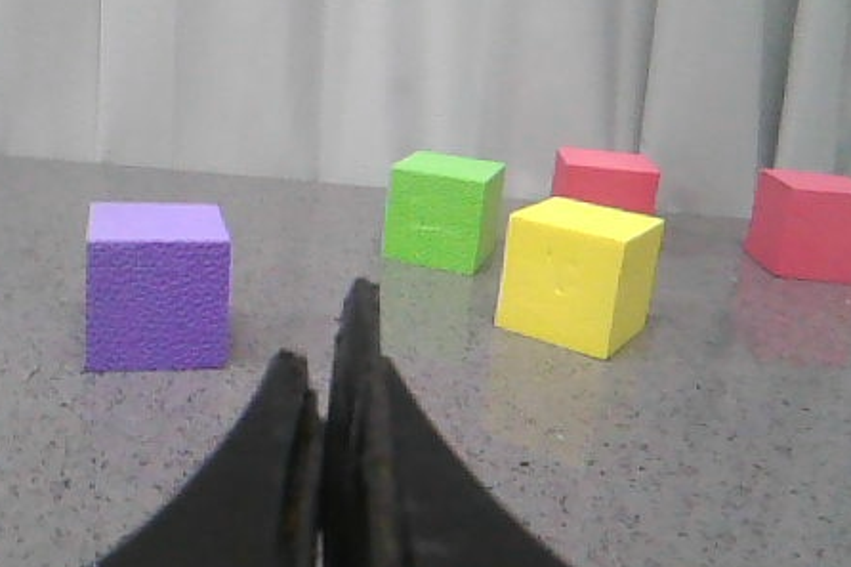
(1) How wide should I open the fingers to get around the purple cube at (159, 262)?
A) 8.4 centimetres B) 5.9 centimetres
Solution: B)
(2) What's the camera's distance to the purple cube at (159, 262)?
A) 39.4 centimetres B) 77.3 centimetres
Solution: A)
